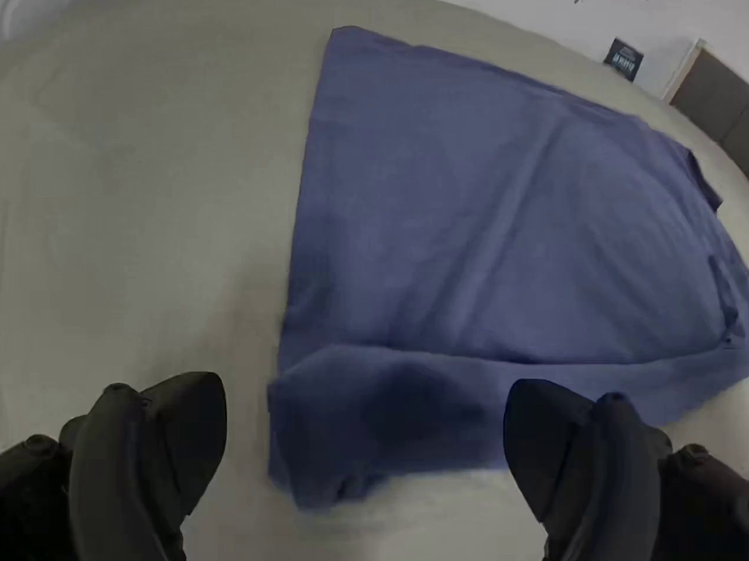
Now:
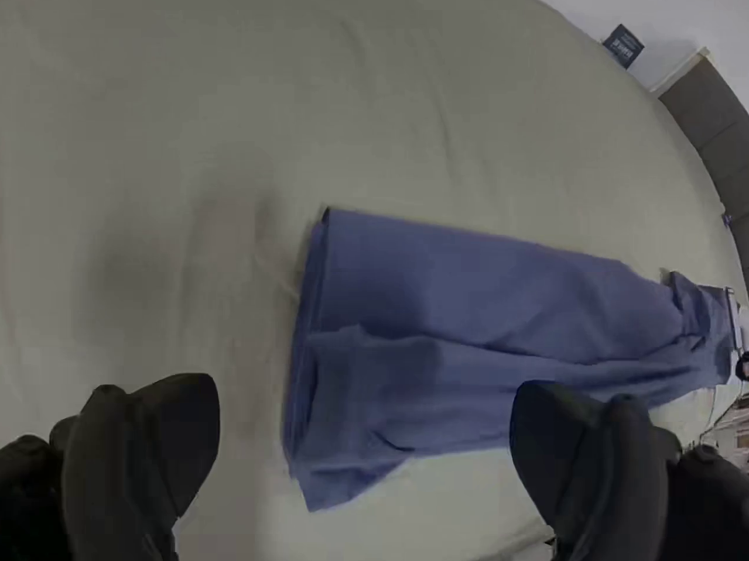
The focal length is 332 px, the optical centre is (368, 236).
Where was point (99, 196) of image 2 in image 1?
[76, 246]
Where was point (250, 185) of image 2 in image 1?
[225, 228]
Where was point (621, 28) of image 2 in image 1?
[617, 42]
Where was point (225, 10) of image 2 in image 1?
[209, 69]
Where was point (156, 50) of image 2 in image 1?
[141, 109]
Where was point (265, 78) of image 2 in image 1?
[246, 124]
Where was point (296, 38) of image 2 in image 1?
[279, 86]
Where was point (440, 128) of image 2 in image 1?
[439, 154]
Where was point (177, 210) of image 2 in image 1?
[148, 258]
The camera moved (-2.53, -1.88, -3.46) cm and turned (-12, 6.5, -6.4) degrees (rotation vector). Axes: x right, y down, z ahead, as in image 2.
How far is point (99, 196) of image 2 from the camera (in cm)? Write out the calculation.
In image 1: (76, 246)
Lens distortion: too large to triangulate
Depth ≈ 15.9 cm
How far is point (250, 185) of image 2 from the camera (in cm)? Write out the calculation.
In image 1: (225, 228)
Lens distortion: too large to triangulate
Depth ≈ 19.8 cm
